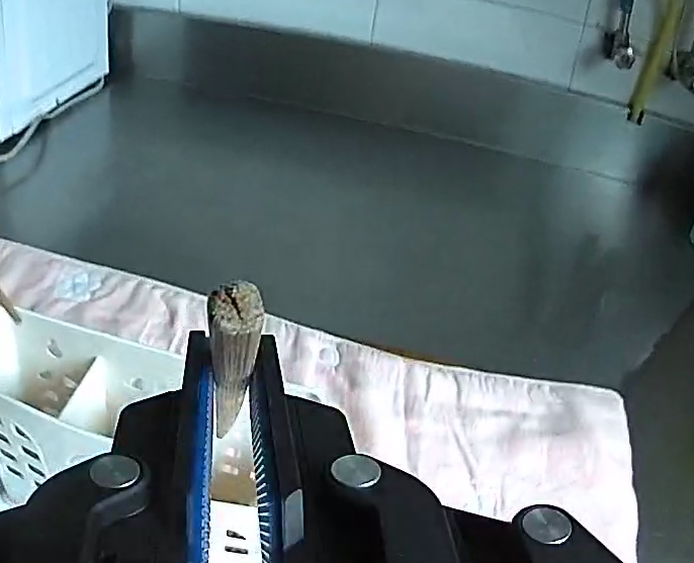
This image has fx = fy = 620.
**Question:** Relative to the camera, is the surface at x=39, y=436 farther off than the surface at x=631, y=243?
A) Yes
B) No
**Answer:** B

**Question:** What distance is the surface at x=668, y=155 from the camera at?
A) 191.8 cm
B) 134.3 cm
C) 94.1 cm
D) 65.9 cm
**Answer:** C

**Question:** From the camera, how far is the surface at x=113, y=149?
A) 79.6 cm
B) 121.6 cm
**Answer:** A

